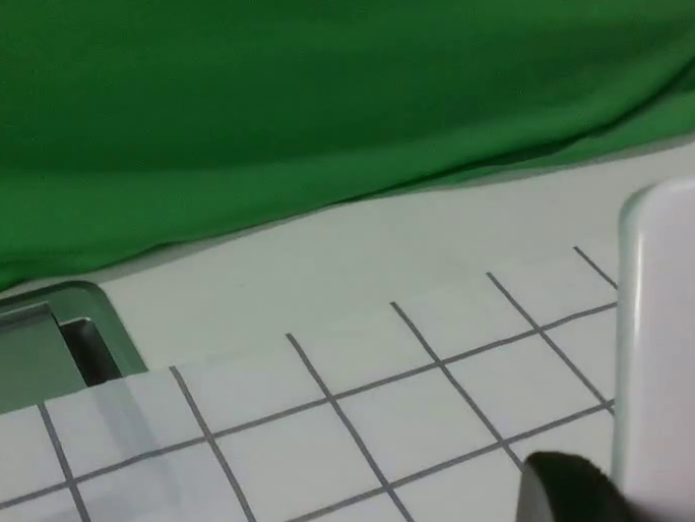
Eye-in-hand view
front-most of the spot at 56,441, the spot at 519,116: The spot at 56,441
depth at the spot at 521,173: 17.5 inches
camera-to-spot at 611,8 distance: 17.2 inches
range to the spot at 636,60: 18.6 inches
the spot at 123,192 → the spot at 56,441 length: 3.9 inches
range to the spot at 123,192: 13.4 inches
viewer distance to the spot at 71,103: 12.1 inches
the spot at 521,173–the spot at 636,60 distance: 3.4 inches
